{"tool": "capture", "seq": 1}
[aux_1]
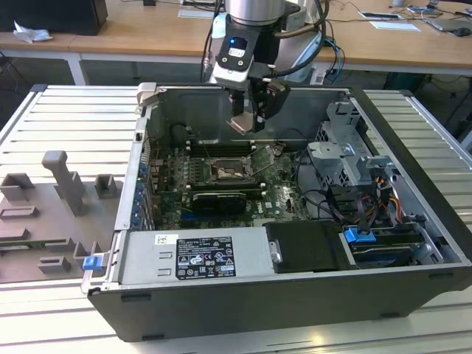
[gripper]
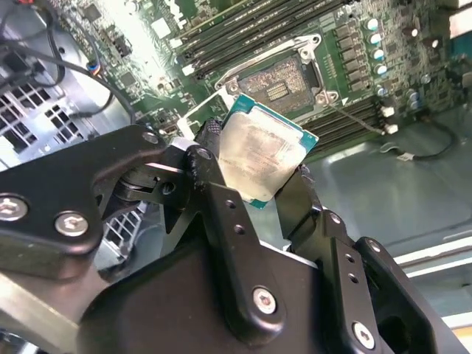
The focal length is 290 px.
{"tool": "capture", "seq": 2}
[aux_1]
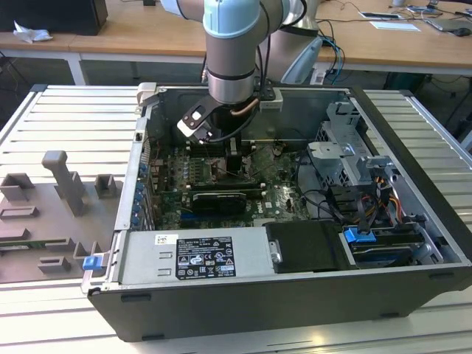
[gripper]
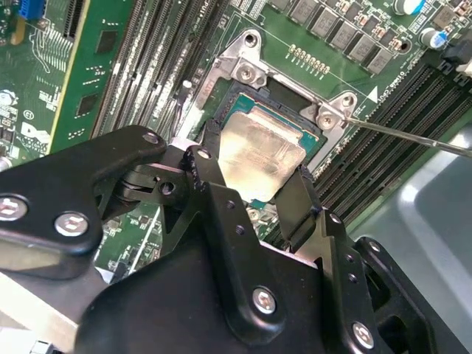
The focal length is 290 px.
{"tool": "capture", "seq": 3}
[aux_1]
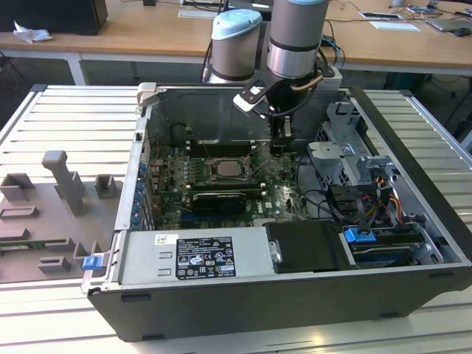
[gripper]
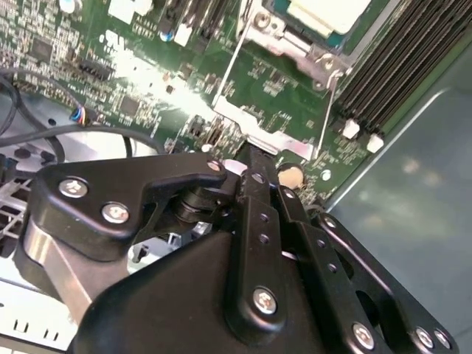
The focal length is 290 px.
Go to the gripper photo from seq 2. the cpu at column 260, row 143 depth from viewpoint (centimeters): 13.9
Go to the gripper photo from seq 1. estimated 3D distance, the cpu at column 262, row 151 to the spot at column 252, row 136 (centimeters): 0.9
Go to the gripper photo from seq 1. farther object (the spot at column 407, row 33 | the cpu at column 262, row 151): spot at column 407, row 33
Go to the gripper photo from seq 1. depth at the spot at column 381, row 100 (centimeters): 26.9
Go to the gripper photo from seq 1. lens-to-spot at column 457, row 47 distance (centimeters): 24.7
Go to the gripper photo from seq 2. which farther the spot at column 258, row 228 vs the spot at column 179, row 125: spot at column 258, row 228
